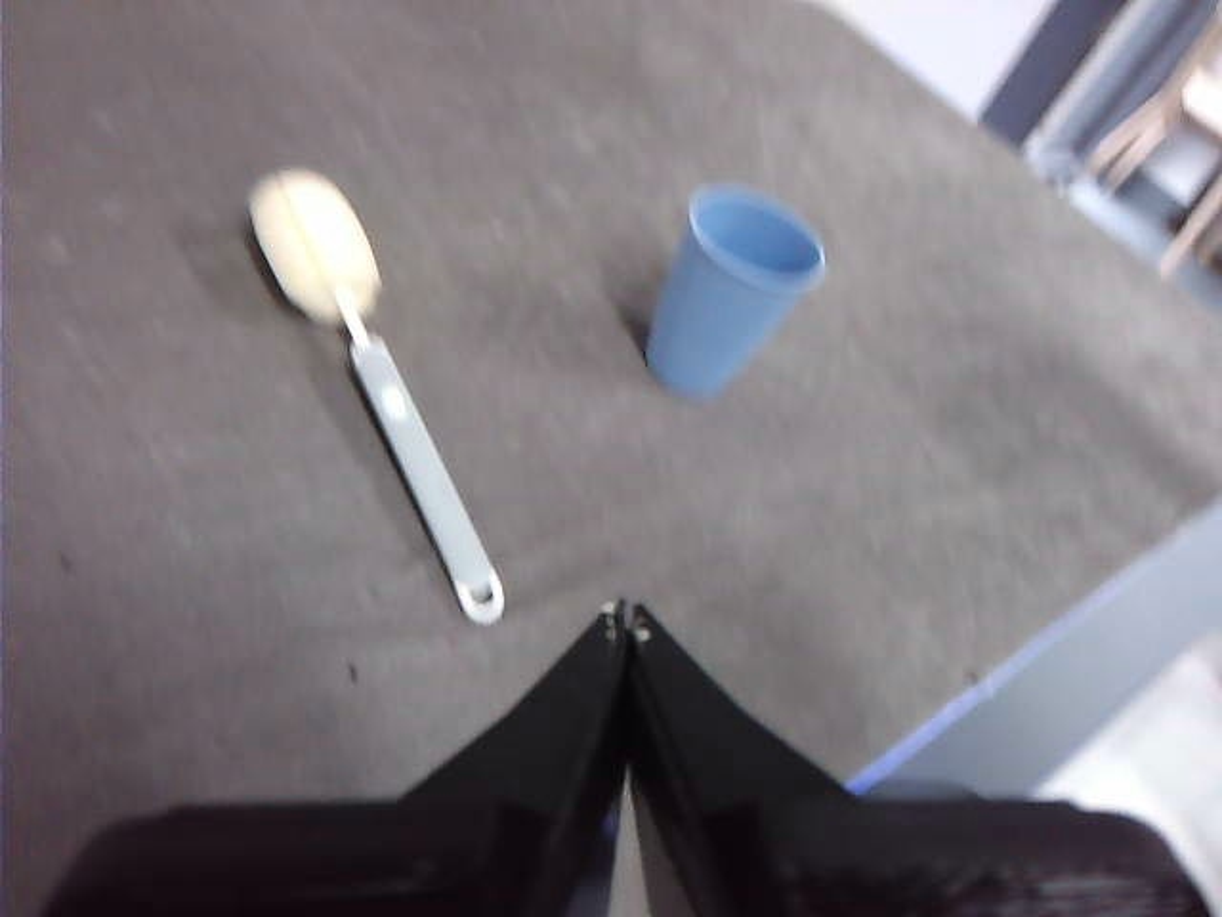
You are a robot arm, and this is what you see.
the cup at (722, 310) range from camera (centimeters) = 48.2
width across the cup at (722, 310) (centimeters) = 6.9
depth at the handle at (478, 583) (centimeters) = 39.6
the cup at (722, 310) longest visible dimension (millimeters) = 124
